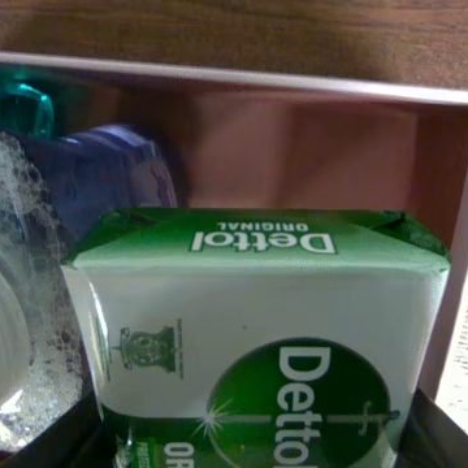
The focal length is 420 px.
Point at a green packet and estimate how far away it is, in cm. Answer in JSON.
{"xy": [258, 312], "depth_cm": 5.9}
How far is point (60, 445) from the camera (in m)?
0.061
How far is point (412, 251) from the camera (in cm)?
6.1
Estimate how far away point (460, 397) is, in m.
0.186
